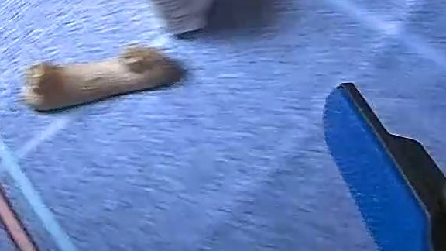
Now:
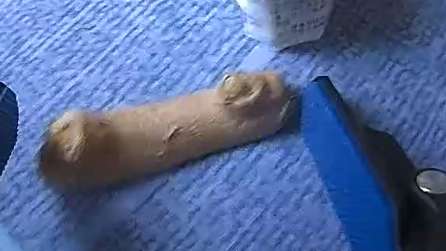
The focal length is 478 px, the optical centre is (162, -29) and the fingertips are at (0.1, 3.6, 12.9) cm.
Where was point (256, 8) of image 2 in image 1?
[150, 7]
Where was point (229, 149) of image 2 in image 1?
[128, 92]
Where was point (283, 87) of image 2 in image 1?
[159, 56]
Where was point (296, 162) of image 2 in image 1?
[168, 103]
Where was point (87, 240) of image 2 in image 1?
[40, 139]
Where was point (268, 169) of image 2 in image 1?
[147, 105]
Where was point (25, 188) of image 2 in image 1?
[15, 110]
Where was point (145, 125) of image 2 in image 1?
[80, 73]
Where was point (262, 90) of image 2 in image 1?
[143, 56]
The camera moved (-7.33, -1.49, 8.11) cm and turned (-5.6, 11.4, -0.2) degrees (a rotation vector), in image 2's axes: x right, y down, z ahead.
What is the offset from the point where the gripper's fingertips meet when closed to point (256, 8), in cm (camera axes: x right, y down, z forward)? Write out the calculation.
In image 1: (150, 7)
Lens distortion: small
With the camera's turn undone = (150, 7) rotated by (5.6, -11.4, 0.2) degrees = (53, -40)
Parallax in x = 53 − 256 = -203 px
Pixels from centre = 53 − 162 = -109 px
Depth = (focal length × move right − pixels from centre × move ahead) / parallax = (478 × (-7.33) − (-109) × 8.11) / (-203) = (-3503.74 − (-883.99)) / (-203) = -2619.75 / (-203) = 12.9 cm
Right of the camera = (x − centre x) × depth / focal length = (256 − 162) × 12.9 / 478 = 2.5 cm
Down from the camera = (y − centre y) × depth / focal length = (8 − (-29)) × 12.9 / 478 = 1.0 cm
Offset = (right, down, depth) − fingertips = (2.5, 1.0, 12.9) − (0.1, 3.6, 12.9) = (2.4, -2.6, 0.0) cm
Between the fingers? no
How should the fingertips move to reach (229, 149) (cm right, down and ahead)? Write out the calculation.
In image 1: (128, 92)
Lens distortion: large, but it mostly cancels out here
With the camera's turn undone = (128, 92) rotated by (5.6, -11.4, 0.2) degrees = (31, 46)
Parallax in x = 31 − 229 = -198 px
Pixels from centre = 31 − 162 = -131 px
Depth = (focal length × move right − pixels from centre × move ahead) / parallax = (478 × (-7.33) − (-131) × 8.11) / (-198) = (-3503.74 − (-1062.41)) / (-198) = -2441.33 / (-198) = 12.3 cm
Right of the camera ≈ 1.8 cm
Down from the camera ≈ 4.8 cm
Offset = (right, down, depth) − fingertips = (1.8, 4.8, 12.3) − (0.1, 3.6, 12.9) = (1.7, 1.2, -0.6) cm
Between the fingers? yes
